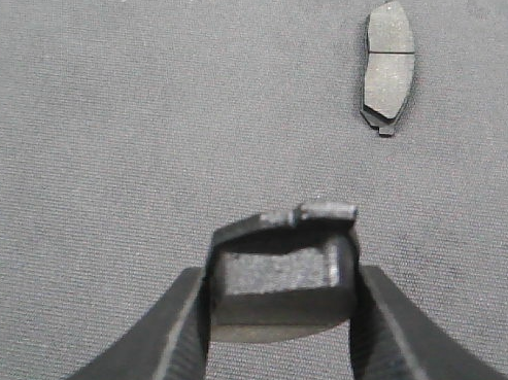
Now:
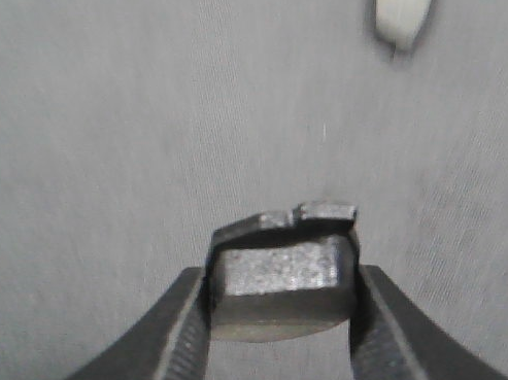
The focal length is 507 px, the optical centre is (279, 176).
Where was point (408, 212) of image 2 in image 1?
[393, 270]
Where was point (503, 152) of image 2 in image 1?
[475, 219]
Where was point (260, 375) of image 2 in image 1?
out of view
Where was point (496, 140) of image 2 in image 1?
[468, 208]
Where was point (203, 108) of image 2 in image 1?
[212, 174]
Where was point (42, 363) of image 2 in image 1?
out of view
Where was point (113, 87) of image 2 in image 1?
[134, 154]
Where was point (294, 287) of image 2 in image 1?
moved
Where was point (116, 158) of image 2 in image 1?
[132, 216]
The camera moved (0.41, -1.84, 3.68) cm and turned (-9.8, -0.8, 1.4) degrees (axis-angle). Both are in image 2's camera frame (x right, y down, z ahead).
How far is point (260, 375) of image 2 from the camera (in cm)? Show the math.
In image 1: out of view, so can't triangulate
Depth ≈ 27.2 cm
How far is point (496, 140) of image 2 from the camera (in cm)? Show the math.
In image 1: (468, 208)
Lens distortion: small
With the camera's turn undone = (468, 208) rotated by (9.8, 0.8, -1.4) degrees = (477, 116)
Shift in y = 116 − 140 = -24 px
Pixels from centre = 116 − 176 = -60 px
Depth = (focal length × move down − pixels from centre × move ahead) ÷ shift = (507 × (-1.84) − (-60) × 3.68) ÷ (-24) = (-932.88 − (-220.8)) ÷ (-24) = -712.08 ÷ (-24) = 29.7 cm
